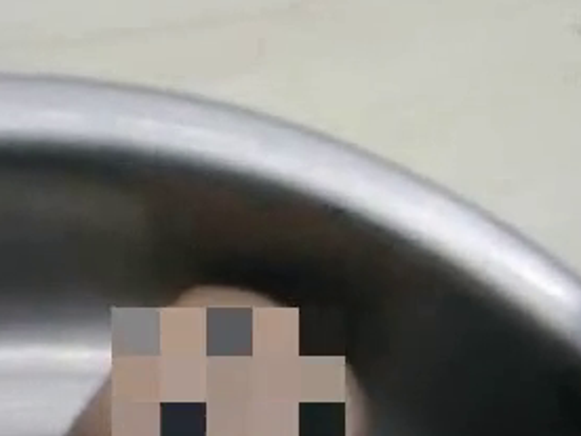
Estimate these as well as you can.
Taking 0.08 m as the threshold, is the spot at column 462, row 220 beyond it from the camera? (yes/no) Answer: Yes.
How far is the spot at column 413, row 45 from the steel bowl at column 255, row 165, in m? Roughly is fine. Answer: 0.07
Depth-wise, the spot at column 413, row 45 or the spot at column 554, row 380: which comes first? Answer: spot at column 554, row 380
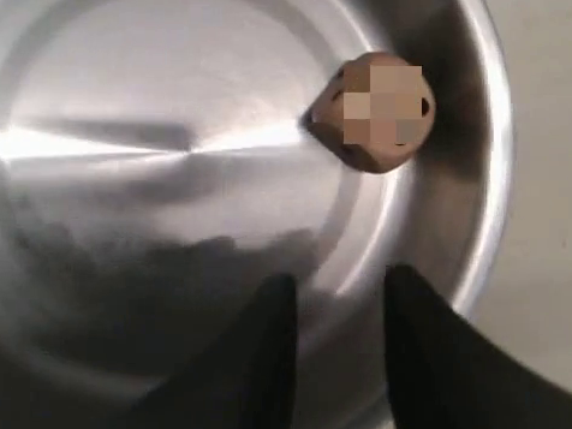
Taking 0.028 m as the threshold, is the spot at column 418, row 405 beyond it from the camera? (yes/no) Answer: Yes.
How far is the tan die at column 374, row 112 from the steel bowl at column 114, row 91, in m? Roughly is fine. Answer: 0.08
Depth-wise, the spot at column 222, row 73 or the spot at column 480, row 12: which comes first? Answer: spot at column 480, row 12
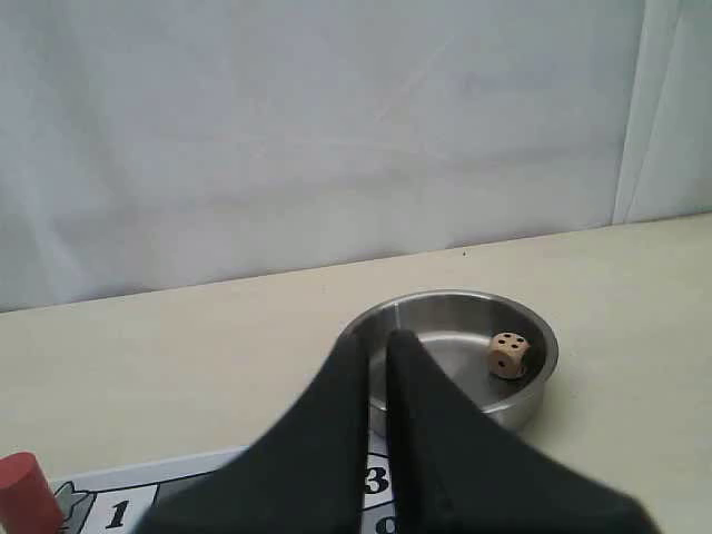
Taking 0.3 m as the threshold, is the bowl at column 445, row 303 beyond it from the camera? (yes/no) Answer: Yes.
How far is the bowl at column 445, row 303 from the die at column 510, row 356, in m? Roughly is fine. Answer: 0.09
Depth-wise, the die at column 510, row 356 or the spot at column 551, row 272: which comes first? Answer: die at column 510, row 356
